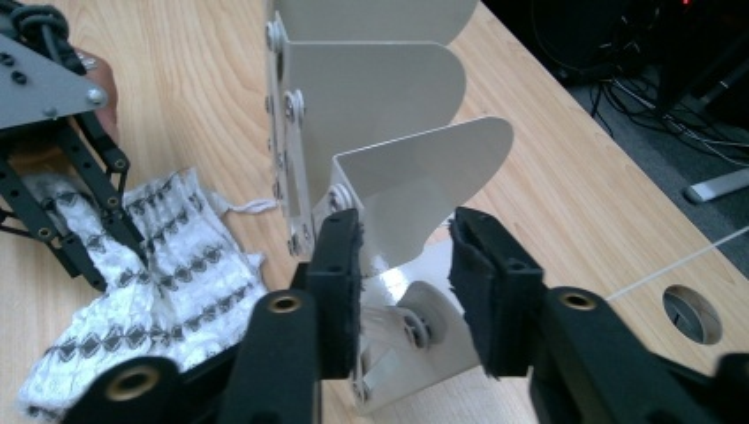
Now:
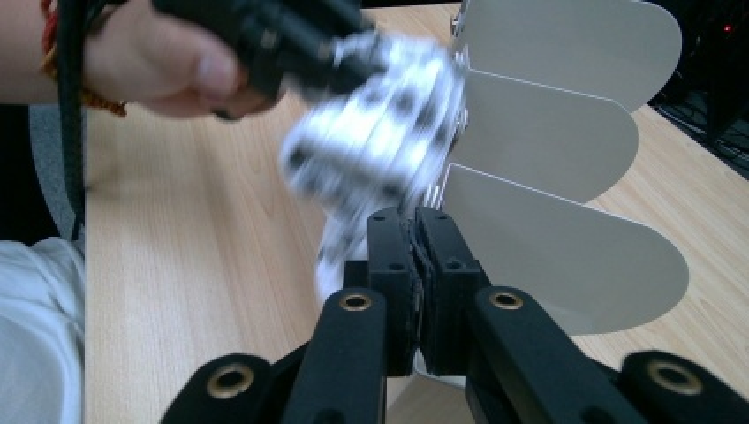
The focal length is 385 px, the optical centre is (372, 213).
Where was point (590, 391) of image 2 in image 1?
on the gripper
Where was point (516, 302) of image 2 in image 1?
on the gripper
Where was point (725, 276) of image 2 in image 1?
[601, 278]
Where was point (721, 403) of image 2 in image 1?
on the gripper
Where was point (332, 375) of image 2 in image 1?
on the gripper
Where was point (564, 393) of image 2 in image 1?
on the gripper
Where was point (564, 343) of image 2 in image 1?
on the gripper
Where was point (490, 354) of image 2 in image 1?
on the gripper
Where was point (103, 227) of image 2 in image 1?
out of view
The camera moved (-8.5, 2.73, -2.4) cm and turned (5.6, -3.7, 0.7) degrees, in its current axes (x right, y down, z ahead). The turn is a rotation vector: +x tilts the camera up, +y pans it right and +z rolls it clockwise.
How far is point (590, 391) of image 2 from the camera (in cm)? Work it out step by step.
Same point in image 1: it moves with the camera, so can't triangulate
Depth ≈ 5.1 cm
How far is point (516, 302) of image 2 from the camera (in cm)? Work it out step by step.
Same point in image 1: it moves with the camera, so can't triangulate
Depth ≈ 7.2 cm
